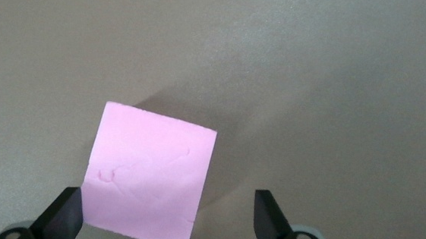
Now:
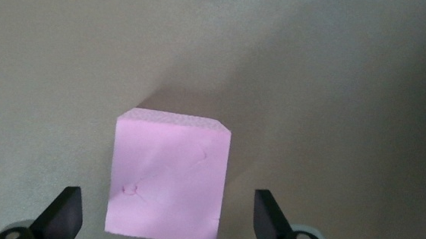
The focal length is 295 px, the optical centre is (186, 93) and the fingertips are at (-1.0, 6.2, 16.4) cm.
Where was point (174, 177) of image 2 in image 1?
[153, 169]
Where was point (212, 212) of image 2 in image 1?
[187, 213]
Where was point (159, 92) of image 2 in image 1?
[154, 98]
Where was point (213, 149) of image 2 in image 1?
[196, 146]
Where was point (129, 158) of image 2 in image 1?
[111, 142]
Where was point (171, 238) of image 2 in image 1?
[141, 236]
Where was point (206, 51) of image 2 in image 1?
[208, 71]
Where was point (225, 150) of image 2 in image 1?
[208, 148]
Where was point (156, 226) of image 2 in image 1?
[126, 220]
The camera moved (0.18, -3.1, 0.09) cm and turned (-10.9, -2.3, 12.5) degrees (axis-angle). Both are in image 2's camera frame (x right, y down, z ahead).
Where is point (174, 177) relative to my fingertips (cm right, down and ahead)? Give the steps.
Same point in image 1: (153, 169)
Lens distortion: small
With the camera's turn undone = (153, 169) rotated by (10.9, 2.3, -12.5) degrees = (176, 115)
Shift in y = 115 - 177 = -62 px
Pixels from centre = 115 - 93 = 22 px
Depth = (focal length * move down - pixels from centre * move ahead) / shift = (295 * (-3.1) - 22 * 0.09) / (-62) = (-914.5 - 1.98) / (-62) = -916.48 / (-62) = 14.8 cm
Right of the camera = (x - centre x) * depth / focal length = (174 - 186) * 14.8 / 295 = -0.6 cm
Down from the camera = (y - centre y) * depth / focal length = (177 - 93) * 14.8 / 295 = 4.2 cm
From the fingertips = (right, down, depth) - fingertips = (-0.6, 4.2, 14.8) - (-1.0, 6.2, 16.4) = (0.4, -2.0, -1.6) cm
Between the fingers? no
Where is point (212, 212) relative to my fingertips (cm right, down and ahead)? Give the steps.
Same point in image 1: (187, 213)
Lens distortion: small
With the camera's turn undone = (187, 213) rotated by (10.9, 2.3, -12.5) degrees = (217, 148)
Shift in y = 148 - 212 = -64 px
Pixels from centre = 148 - 93 = 55 px
Depth = (focal length * move down - pixels from centre * move ahead) / shift = (295 * (-3.1) - 55 * 0.09) / (-64) = (-914.5 - 4.95) / (-64) = -919.45 / (-64) = 14.4 cm
Right of the camera = (x - centre x) * depth / focal length = (212 - 186) * 14.4 / 295 = 1.3 cm
Down from the camera = (y - centre y) * depth / focal length = (212 - 93) * 14.4 / 295 = 5.8 cm
From the fingertips = (right, down, depth) - fingertips = (1.3, 5.8, 14.4) - (-1.0, 6.2, 16.4) = (2.3, -0.4, -2.0) cm
Between the fingers? maybe
